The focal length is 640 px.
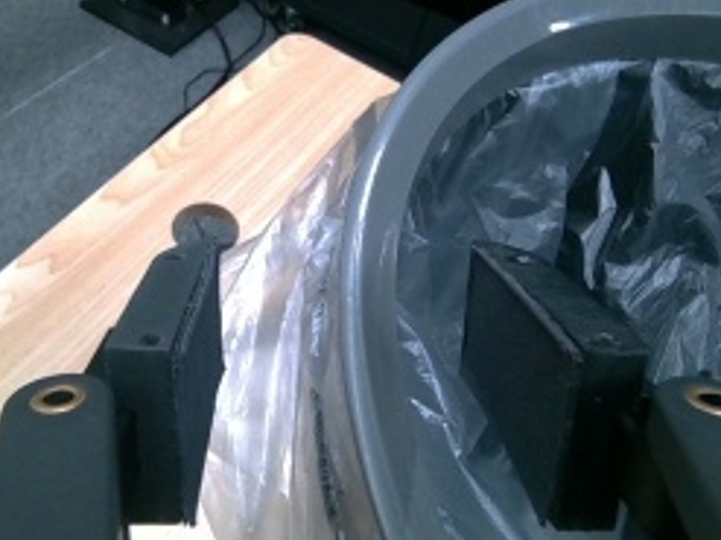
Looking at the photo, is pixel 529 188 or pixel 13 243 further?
pixel 13 243

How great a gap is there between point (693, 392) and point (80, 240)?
16.93 inches

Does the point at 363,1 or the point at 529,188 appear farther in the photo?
the point at 363,1

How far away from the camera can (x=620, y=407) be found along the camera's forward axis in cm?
7.8

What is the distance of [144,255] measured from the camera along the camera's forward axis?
0.438 metres

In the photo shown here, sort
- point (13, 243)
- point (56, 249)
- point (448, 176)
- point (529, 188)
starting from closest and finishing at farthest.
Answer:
point (448, 176) → point (529, 188) → point (56, 249) → point (13, 243)

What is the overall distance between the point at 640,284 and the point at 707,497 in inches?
7.77

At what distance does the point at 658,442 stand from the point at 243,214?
429 mm

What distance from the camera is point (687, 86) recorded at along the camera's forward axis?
22.0 centimetres

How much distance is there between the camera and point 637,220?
0.781ft

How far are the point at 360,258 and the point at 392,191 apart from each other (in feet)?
0.069

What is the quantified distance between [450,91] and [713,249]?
0.131 meters

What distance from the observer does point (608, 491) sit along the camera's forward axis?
81 mm

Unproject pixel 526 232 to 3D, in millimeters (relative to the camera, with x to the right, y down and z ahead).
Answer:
(57, -13, 230)

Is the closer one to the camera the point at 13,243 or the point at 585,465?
the point at 585,465

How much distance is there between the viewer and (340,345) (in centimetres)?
12.6

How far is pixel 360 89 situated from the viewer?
23.07 inches

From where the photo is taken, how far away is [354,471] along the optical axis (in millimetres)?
116

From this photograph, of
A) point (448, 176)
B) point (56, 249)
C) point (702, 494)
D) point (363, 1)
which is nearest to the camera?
point (702, 494)

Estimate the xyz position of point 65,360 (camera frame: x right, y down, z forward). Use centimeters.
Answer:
(-18.6, 5.7, 38.3)

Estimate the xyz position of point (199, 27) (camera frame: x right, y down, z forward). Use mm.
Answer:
(-412, -620, 1569)

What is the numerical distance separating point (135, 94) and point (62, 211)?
1.205 feet

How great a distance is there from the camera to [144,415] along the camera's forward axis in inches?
2.85
